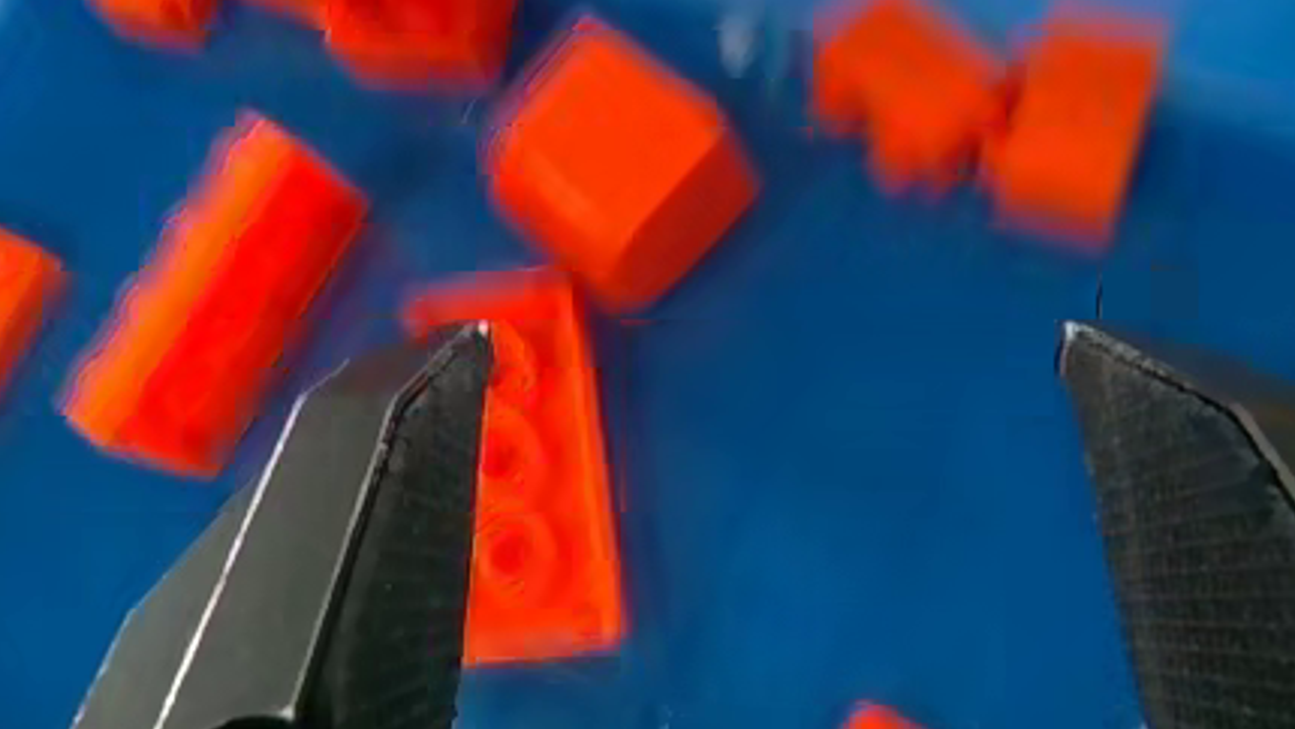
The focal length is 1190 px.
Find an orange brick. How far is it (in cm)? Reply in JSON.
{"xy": [615, 164], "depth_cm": 19.7}
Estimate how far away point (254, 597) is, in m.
0.064
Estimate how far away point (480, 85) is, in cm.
23.6
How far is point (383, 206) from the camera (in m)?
0.234
